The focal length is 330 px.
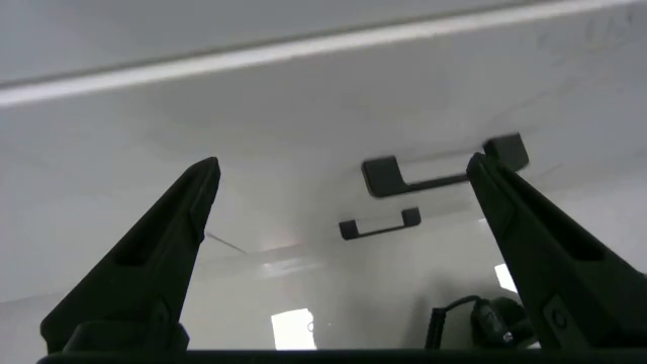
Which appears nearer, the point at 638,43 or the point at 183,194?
the point at 183,194

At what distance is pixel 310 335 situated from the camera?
0.574 m

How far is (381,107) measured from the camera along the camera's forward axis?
14.5 cm

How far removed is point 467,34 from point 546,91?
0.080 m

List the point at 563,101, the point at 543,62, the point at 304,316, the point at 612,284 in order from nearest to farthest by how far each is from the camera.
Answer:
the point at 612,284 < the point at 543,62 < the point at 563,101 < the point at 304,316

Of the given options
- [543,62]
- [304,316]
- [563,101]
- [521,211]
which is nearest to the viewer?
[521,211]

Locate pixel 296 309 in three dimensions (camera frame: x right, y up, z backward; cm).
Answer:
(-3.9, -21.4, -58.1)

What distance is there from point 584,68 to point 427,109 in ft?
0.238

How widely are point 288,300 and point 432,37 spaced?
544mm

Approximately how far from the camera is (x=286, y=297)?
0.585 metres

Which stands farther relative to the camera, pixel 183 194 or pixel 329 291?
pixel 329 291

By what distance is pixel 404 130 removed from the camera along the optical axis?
0.559 feet

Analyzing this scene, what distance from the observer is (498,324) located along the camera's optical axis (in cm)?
38.6

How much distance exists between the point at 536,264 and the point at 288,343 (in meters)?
0.553

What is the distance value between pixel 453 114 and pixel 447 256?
0.497 meters

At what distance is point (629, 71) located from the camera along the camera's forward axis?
6.23 inches

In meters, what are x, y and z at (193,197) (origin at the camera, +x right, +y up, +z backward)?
(-0.039, -0.003, -0.102)

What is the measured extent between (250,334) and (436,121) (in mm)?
529

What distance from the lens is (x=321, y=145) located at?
0.562 feet

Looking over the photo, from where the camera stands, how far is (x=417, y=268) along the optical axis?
0.599m

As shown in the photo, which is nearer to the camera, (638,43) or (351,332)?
(638,43)

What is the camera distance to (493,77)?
0.139 metres

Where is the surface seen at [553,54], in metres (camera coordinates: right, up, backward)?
(0.095, 0.055, -0.131)
